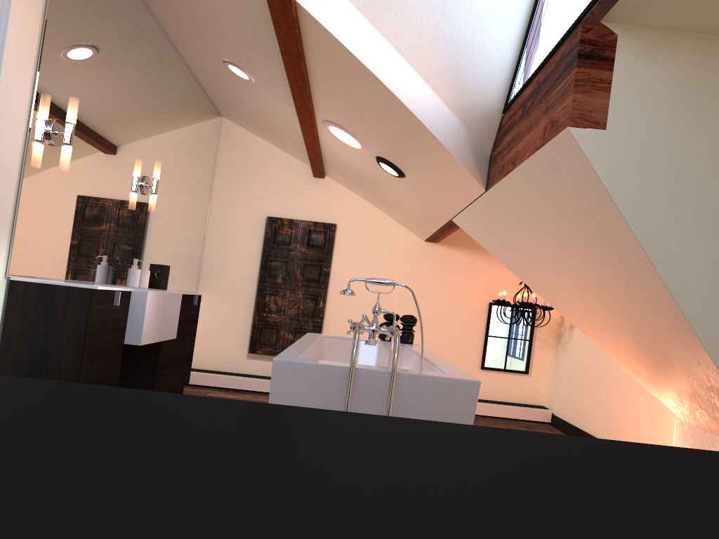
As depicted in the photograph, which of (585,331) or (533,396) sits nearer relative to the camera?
(585,331)

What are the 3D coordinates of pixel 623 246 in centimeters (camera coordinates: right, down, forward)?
(92, -17, 216)

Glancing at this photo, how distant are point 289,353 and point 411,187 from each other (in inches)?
78.8

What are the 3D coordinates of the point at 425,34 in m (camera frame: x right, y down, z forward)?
(0.30, -1.18, 2.81)

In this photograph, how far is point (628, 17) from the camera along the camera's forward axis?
2.04 metres

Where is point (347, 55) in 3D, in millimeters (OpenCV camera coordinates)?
(-51, -1055, 2751)

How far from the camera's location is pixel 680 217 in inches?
80.6

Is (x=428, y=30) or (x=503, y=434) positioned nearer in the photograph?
(x=503, y=434)

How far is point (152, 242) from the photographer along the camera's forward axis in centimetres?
433

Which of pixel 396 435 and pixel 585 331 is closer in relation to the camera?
pixel 396 435

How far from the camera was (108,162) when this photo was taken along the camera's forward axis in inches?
134

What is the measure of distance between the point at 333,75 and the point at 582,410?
11.1 feet

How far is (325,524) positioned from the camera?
348mm

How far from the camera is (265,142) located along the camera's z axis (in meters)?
5.87

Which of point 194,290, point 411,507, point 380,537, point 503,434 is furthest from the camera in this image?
point 194,290

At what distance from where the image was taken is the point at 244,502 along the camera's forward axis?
37 centimetres

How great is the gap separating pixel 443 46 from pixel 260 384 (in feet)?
11.7

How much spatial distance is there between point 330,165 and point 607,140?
3442mm

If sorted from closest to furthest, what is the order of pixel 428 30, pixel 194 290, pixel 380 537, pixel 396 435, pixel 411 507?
pixel 380 537 → pixel 411 507 → pixel 396 435 → pixel 428 30 → pixel 194 290

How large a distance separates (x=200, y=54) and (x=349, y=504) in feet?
14.0

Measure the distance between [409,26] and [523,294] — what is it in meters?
3.29

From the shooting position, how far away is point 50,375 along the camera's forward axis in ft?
8.45

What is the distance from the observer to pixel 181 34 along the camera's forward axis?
3.93 meters
